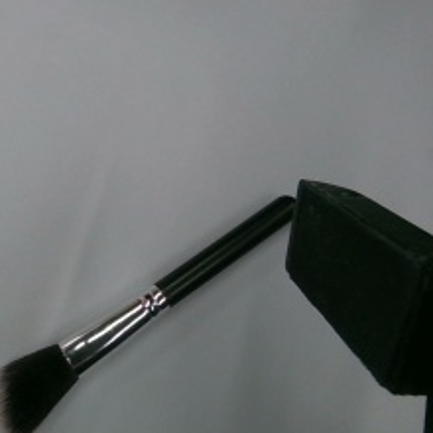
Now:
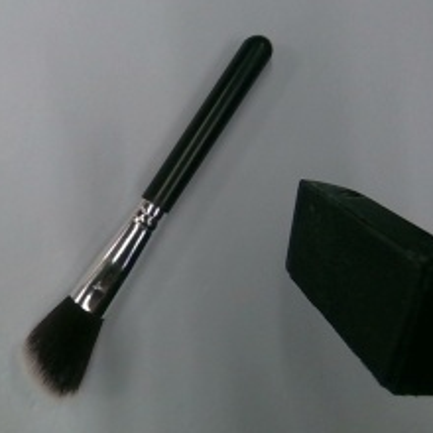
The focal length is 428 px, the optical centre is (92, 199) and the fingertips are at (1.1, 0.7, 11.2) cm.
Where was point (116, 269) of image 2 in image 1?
[109, 337]
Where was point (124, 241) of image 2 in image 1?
[125, 315]
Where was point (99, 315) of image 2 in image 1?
[77, 373]
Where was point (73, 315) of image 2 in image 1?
[55, 361]
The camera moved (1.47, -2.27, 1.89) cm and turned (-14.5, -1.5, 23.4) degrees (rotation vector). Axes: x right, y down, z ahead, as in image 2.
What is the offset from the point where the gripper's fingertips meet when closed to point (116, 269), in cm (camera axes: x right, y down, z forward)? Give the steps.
In image 1: (109, 337)
Lens distortion: small
With the camera's turn undone = (109, 337) rotated by (14.5, 1.5, -23.4) degrees = (149, 208)
Shift in y = 208 - 269 = -61 px
Pixels from centre = 208 - 199 = 9 px
Depth = (focal length · move down - pixels from centre · move ahead) / shift = (428 · (-2.27) - 9 · 1.89) / (-61) = (-971.56 - 17.01) / (-61) = -988.57 / (-61) = 16.2 cm
Right of the camera = (x - centre x) · depth / focal length = (116 - 92) · 16.2 / 428 = 0.9 cm
Down from the camera = (y - centre y) · depth / focal length = (269 - 199) · 16.2 / 428 = 2.6 cm
From the fingertips = (right, down, depth) - fingertips = (0.9, 2.6, 16.2) - (1.1, 0.7, 11.2) = (-0.2, 1.9, 5.0) cm
Would the fingertips close on that exact spot? no
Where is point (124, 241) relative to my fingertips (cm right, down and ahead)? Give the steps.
In image 1: (125, 315)
Lens distortion: small
With the camera's turn undone = (125, 315) rotated by (14.5, 1.5, -23.4) degrees = (156, 183)
Shift in y = 183 - 241 = -58 px
Pixels from centre = 183 - 199 = -16 px
Depth = (focal length · move down - pixels from centre · move ahead) / shift = (428 · (-2.27) - (-16) · 1.89) / (-58) = (-971.56 - (-30.24)) / (-58) = -941.32 / (-58) = 16.2 cm
Right of the camera = (x - centre x) · depth / focal length = (124 - 92) · 16.2 / 428 = 1.2 cm
Down from the camera = (y - centre y) · depth / focal length = (241 - 199) · 16.2 / 428 = 1.6 cm
From the fingertips = (right, down, depth) - fingertips = (1.2, 1.6, 16.2) - (1.1, 0.7, 11.2) = (0.1, 0.9, 5.0) cm
Would the fingertips close on that exact spot? no
